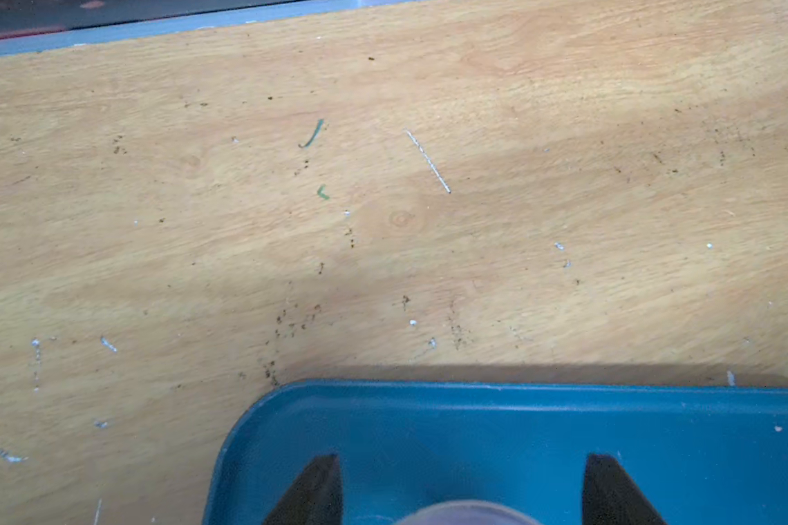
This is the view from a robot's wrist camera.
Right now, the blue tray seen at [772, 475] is 19.7 centimetres from the gripper tips.
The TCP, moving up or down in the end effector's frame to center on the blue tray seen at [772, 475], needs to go 10.7 centimetres down.
